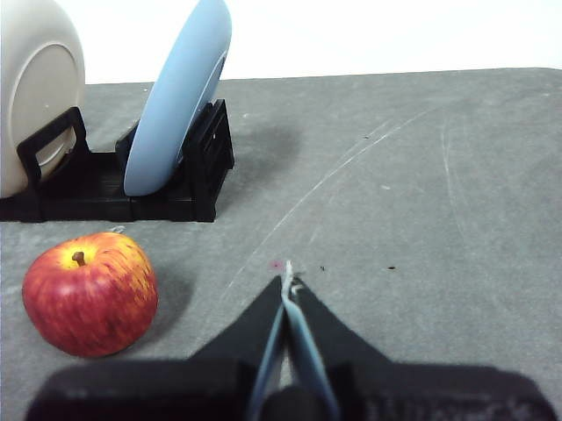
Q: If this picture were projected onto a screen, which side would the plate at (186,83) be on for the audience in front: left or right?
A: left
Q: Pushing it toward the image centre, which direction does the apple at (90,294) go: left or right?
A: right
